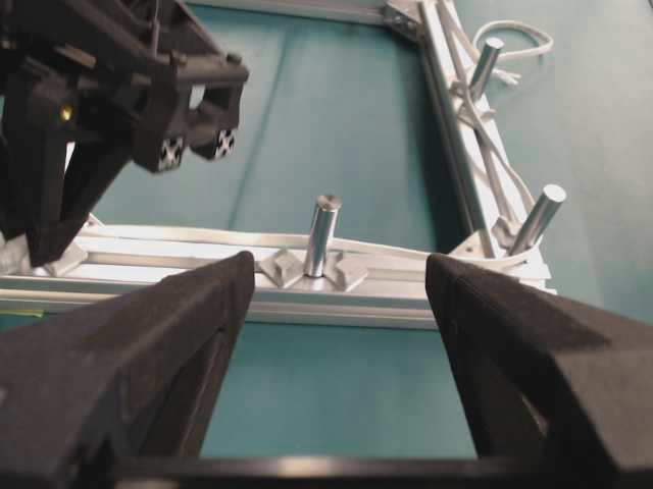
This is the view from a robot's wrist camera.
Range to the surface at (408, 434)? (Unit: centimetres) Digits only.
32.9
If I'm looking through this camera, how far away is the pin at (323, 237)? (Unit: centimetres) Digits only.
32.9
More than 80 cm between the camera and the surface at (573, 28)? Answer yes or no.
no
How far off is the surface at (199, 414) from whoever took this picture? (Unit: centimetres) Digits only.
13.0
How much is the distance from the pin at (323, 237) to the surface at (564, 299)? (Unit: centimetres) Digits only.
21.7
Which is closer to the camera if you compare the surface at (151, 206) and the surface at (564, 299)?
surface at (564, 299)
